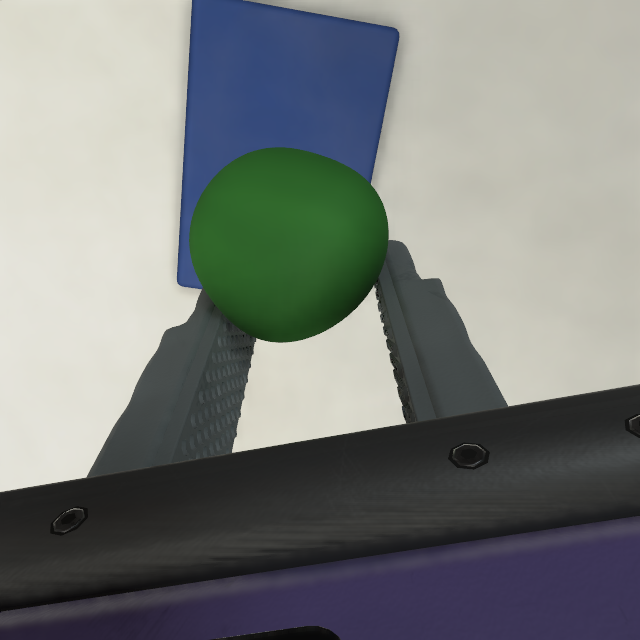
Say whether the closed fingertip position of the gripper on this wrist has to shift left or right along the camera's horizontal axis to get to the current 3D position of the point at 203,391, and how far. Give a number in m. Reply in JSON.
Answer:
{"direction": "left", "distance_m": 0.022}

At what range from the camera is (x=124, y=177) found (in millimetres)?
306

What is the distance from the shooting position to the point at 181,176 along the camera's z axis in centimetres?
30.6

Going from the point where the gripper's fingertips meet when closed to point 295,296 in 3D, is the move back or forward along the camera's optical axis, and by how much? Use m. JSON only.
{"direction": "back", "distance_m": 0.055}

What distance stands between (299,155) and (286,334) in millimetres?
44

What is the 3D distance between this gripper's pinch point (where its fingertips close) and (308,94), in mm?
141

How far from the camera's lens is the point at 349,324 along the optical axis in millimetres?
345

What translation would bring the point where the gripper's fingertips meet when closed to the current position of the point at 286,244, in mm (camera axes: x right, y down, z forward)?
(-5, -8, -57)

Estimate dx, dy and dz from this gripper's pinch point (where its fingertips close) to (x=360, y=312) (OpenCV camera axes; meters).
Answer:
(0.027, 0.005, 0.156)

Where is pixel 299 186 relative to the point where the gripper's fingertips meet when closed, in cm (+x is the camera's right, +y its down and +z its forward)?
(-0.2, -2.1, -5.5)

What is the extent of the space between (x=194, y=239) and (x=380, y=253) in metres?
0.047

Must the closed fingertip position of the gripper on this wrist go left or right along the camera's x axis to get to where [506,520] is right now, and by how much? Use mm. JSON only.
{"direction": "right", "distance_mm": 22}

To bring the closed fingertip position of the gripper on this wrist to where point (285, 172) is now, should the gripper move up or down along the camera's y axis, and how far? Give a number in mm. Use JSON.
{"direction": "up", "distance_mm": 25}

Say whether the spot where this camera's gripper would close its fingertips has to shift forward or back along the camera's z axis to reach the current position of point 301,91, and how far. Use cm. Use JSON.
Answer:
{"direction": "forward", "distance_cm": 9.6}

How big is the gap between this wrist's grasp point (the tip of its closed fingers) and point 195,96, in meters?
0.152

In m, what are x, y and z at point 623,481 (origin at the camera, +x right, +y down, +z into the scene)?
(0.032, 0.017, 0.059)

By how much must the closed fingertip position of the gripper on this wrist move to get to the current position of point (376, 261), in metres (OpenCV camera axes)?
(0.017, -0.005, -0.047)

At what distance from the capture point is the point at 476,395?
9.6 centimetres

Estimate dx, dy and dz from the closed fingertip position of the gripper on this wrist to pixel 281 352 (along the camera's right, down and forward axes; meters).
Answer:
(-0.021, 0.030, 0.168)
